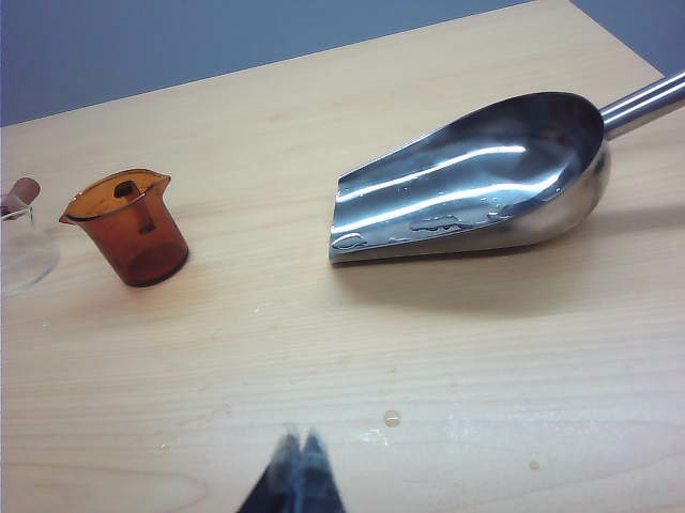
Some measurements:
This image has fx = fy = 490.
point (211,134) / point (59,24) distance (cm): 32
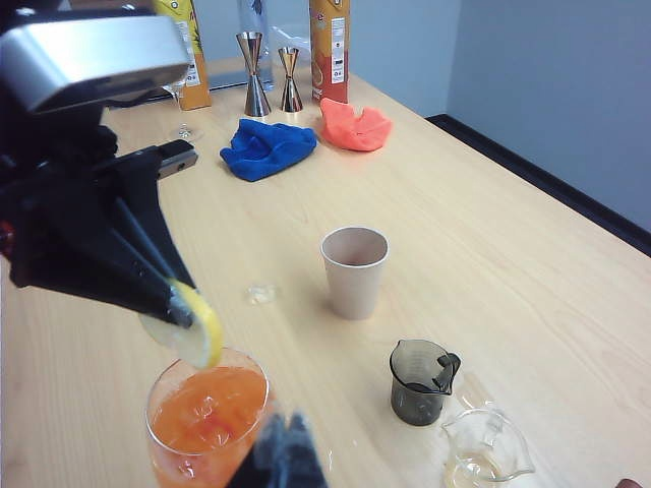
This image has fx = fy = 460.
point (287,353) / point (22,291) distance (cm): 36
